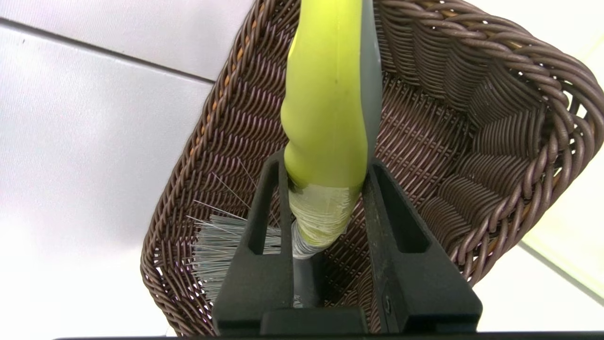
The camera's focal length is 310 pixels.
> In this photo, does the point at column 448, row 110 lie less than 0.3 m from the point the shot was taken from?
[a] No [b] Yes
b
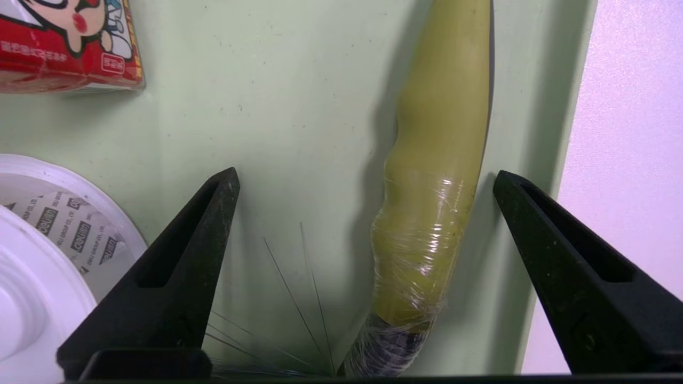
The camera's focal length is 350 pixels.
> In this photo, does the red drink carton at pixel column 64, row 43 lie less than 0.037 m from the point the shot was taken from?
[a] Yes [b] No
b
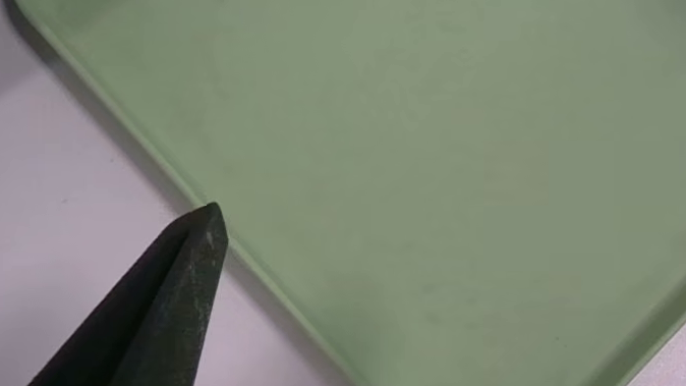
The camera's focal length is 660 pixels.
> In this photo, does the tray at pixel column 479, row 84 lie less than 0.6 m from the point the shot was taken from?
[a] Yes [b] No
a
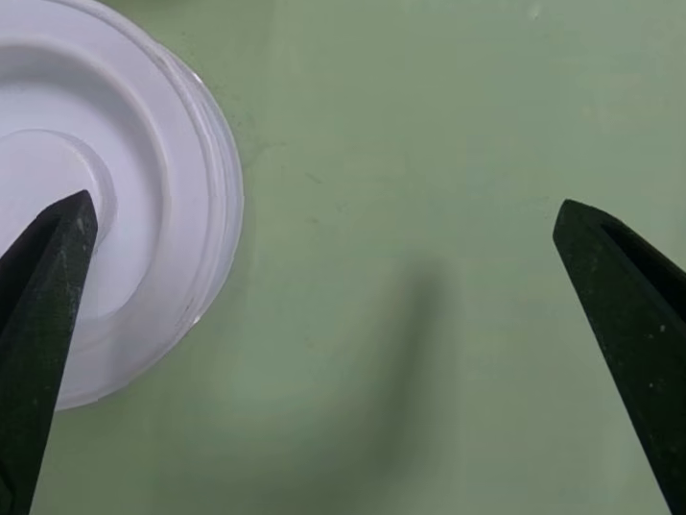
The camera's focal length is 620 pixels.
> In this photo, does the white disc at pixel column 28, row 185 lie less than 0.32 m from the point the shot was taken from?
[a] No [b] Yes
b
